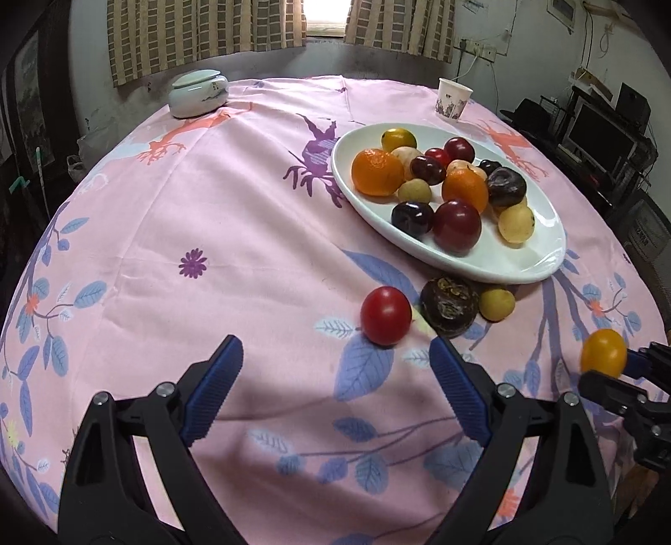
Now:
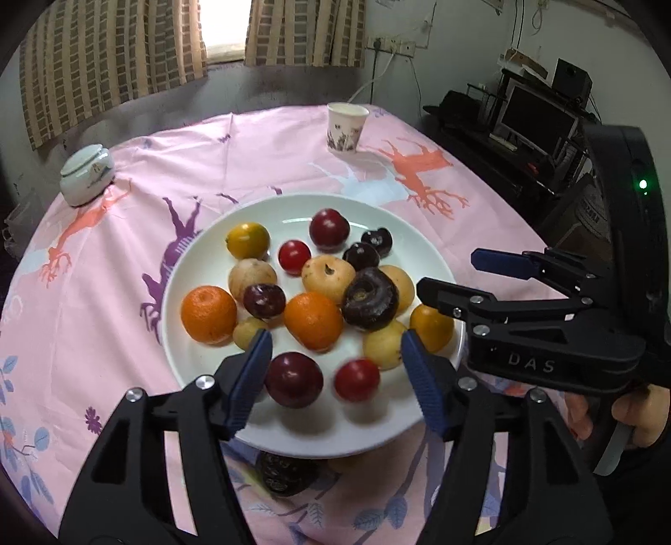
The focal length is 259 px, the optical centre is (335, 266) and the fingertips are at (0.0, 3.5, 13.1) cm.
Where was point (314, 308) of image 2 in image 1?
[470, 177]
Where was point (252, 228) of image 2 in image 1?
[404, 132]
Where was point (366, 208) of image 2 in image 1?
[482, 148]
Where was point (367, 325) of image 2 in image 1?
[506, 200]
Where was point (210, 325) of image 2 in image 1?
[387, 173]
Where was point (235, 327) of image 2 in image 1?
[403, 184]
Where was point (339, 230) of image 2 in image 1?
[468, 153]
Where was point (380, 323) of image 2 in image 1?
[515, 199]
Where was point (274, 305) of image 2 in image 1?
[440, 170]
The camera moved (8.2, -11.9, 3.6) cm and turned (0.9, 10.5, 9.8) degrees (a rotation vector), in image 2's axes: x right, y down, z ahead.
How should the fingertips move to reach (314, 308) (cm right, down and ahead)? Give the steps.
Match in image 1: (470, 177)
Lens distortion: too large to triangulate
Estimated depth: about 17.5 cm
Right of the camera = (x - centre x) * depth / focal length = (314 - 335) * 17.5 / 259 = -1.4 cm
Down from the camera = (y - centre y) * depth / focal length = (308 - 266) * 17.5 / 259 = 2.8 cm
From the fingertips = (right, down, depth) - fingertips = (-1.4, 2.8, 17.5) - (0.0, 3.5, 13.1) = (-1.4, -0.7, 4.4) cm
Would the fingertips close on that exact spot? no
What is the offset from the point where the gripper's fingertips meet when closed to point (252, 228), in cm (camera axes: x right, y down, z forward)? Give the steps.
Match in image 1: (404, 132)
Lens distortion: too large to triangulate
Estimated depth: about 22.9 cm
Right of the camera: about -7.7 cm
Down from the camera: about -3.5 cm
From the fingertips = (right, down, depth) - fingertips = (-7.7, -3.5, 22.9) - (0.0, 3.5, 13.1) = (-7.7, -7.0, 9.8) cm
Would the fingertips close on that exact spot? no
